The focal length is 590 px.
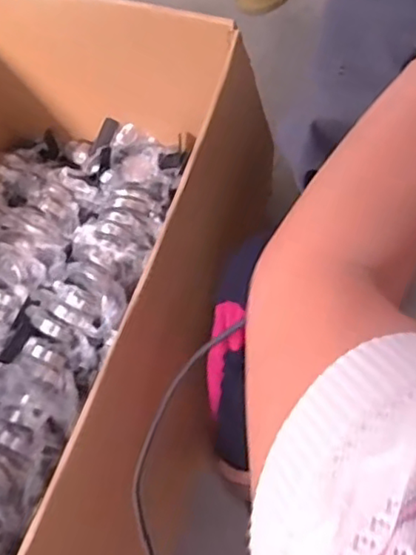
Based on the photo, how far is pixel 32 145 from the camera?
1.05m

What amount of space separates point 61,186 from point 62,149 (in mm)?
101

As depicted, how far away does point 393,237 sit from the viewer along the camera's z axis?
0.890ft

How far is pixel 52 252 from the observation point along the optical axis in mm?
896

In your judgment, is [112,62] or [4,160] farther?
[4,160]

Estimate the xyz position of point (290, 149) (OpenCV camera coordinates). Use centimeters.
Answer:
(7.2, -11.2, 49.9)

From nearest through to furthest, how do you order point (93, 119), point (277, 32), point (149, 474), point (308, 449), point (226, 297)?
point (308, 449) → point (149, 474) → point (226, 297) → point (93, 119) → point (277, 32)

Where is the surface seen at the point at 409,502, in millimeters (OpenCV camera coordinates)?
(47, 49, 147)

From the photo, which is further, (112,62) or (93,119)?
(93,119)

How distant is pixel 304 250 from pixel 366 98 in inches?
8.77

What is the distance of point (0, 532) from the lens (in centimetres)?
78.5

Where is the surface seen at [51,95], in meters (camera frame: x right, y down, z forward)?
(-0.240, -0.282, 0.895)

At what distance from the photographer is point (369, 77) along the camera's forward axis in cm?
43.8

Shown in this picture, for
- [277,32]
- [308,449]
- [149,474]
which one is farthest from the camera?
[277,32]

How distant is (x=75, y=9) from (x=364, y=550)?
0.78m

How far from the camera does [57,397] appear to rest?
841 millimetres

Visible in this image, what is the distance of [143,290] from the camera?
25.67 inches

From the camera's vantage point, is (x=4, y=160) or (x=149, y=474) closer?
(x=149, y=474)

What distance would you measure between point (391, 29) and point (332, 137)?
113 mm

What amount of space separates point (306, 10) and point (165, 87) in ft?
1.57

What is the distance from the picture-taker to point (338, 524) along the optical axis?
16.2cm

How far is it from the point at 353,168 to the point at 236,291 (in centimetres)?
40.7

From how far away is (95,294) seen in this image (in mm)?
869
